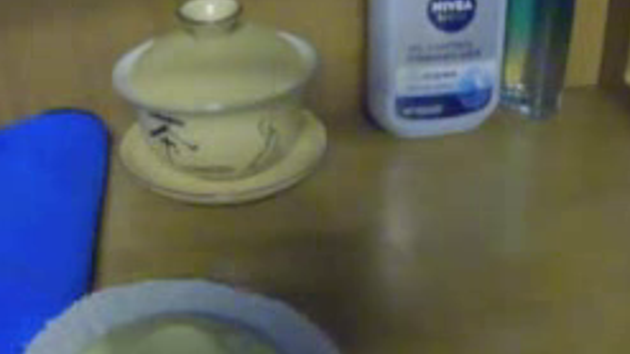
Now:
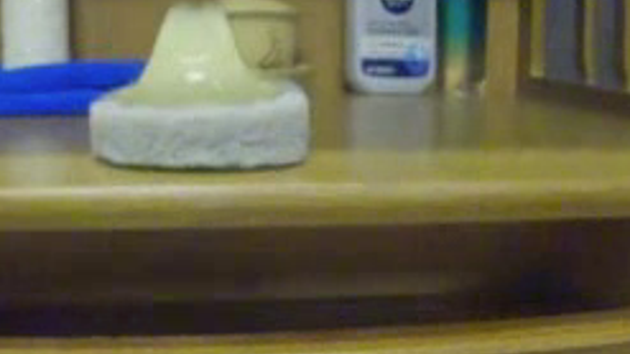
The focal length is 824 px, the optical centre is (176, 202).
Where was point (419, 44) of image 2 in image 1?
[480, 68]
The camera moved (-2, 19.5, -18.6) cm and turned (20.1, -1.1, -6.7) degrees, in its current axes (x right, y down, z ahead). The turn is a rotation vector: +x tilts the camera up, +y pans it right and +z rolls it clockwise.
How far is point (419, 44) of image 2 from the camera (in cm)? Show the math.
Match in image 1: (480, 68)
Lens distortion: too large to triangulate
Estimated depth ≈ 52.8 cm
